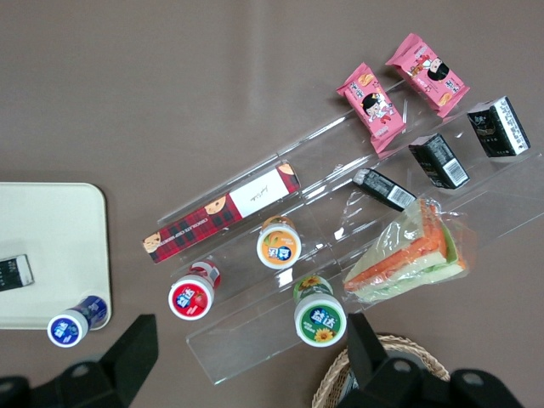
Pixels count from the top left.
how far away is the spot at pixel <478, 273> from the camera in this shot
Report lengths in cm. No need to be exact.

Along the camera's viewing axis, the spot at pixel <478, 273> is 58 cm out.

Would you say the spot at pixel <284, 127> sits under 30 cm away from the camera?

Nope

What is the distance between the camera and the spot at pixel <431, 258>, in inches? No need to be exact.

The spot at pixel <431, 258> appears at a camera distance of 13 in.

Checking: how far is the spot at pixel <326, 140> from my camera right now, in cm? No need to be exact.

The camera is separated from the spot at pixel <326, 140> by 55 cm.

